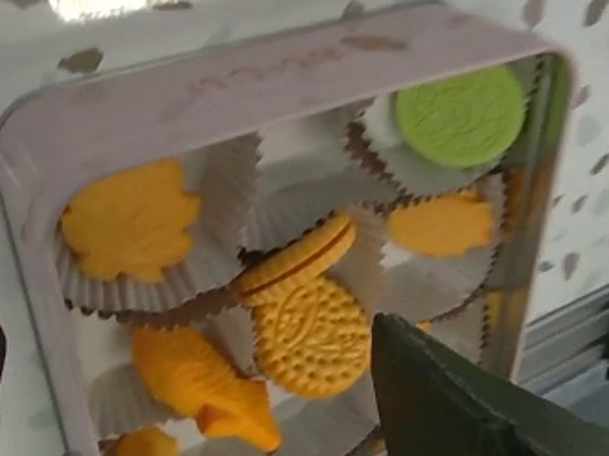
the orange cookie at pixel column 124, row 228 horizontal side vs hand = Left
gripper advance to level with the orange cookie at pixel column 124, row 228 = 60mm
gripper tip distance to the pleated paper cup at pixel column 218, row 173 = 86mm
